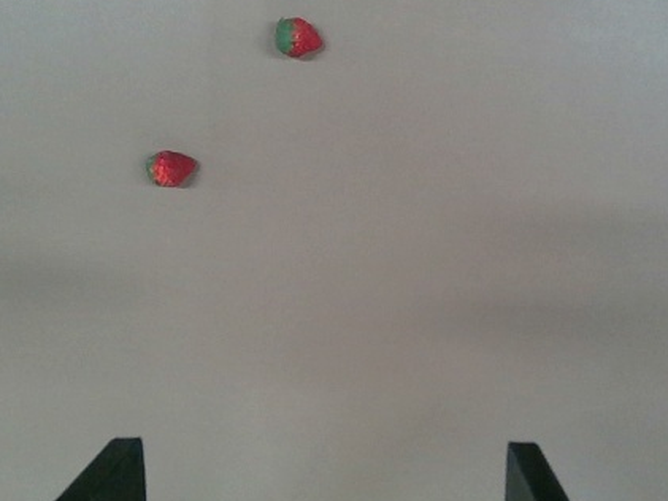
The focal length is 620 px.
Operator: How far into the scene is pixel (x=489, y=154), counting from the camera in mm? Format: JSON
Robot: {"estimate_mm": 546}
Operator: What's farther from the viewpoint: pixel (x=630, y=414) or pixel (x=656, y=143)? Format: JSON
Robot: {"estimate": "pixel (x=630, y=414)"}
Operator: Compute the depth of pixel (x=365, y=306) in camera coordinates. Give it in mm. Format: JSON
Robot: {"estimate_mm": 594}
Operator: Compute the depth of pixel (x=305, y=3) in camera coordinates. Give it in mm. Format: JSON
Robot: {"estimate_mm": 512}
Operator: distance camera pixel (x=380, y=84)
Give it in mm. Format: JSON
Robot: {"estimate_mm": 530}
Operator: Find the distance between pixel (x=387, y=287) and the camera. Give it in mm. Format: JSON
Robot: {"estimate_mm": 587}
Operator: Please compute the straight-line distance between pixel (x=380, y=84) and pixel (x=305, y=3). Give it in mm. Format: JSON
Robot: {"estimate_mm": 92}
